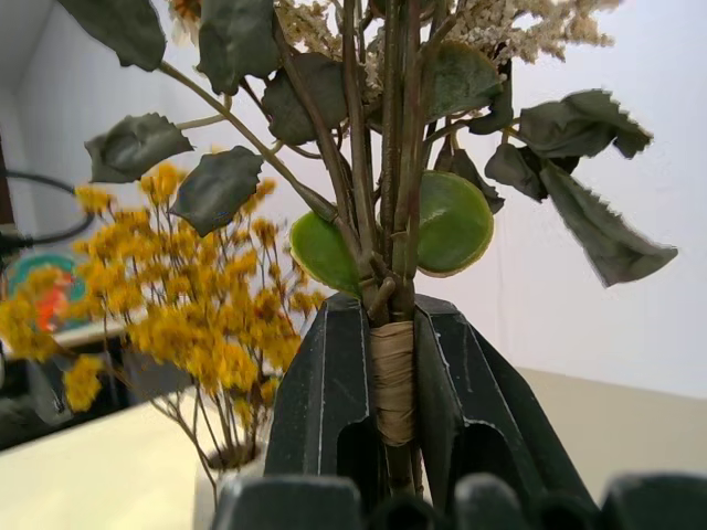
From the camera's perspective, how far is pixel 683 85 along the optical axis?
50.4cm

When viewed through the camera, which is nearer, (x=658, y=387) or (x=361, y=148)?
(x=361, y=148)

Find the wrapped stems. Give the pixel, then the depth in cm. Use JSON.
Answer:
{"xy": [391, 382], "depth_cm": 8.2}

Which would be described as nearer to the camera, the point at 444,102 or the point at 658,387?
the point at 444,102

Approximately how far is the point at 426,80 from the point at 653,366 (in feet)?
2.043

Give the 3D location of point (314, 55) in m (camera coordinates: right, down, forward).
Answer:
(-0.008, -0.047, 0.098)

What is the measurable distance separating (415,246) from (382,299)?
0.046ft

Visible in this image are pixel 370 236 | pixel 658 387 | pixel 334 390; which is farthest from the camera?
pixel 658 387

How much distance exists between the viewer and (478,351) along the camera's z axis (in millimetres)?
74

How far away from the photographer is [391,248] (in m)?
0.092

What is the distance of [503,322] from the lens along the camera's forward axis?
0.712m

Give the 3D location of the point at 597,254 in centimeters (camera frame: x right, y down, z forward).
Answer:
(5.9, -0.2, 10.3)

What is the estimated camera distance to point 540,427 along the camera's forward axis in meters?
0.062

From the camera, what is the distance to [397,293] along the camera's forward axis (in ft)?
0.294

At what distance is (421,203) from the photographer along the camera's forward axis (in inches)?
3.84

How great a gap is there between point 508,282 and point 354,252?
0.654m

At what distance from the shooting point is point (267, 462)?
0.060m

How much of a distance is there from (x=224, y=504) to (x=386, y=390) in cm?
3.8
